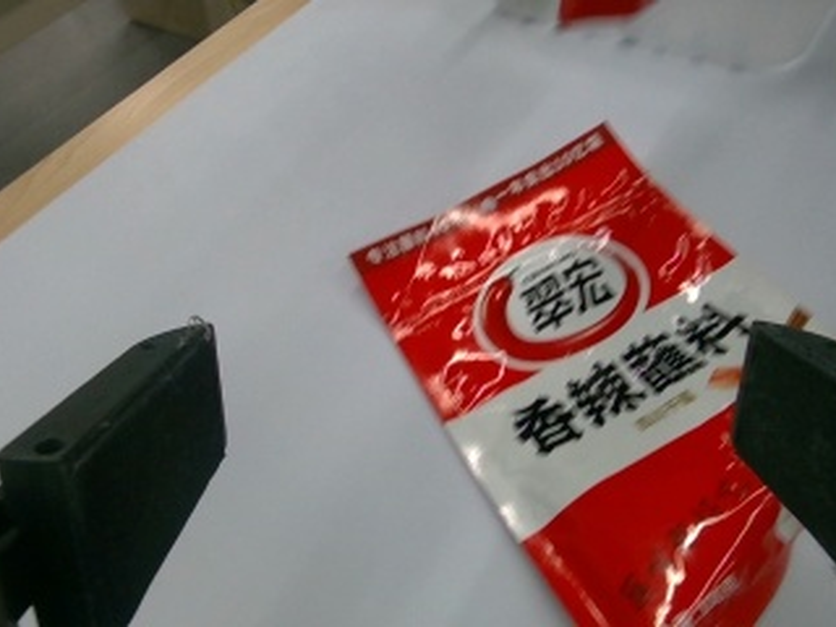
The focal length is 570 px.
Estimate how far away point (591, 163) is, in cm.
30.0
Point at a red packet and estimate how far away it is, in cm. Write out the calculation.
Position in the image: (607, 380)
Edges: (478, 482), (792, 300)
Span in the image = sqrt((792 - 478)**2 + (482 - 300)**2) = 363 px
True span ~ 15.8 cm
Distance from the camera = focal length * true span / span in the image = 570 * 15.8 / 363 = 24.8 cm
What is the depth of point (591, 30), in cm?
39.5
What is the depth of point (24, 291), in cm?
33.3
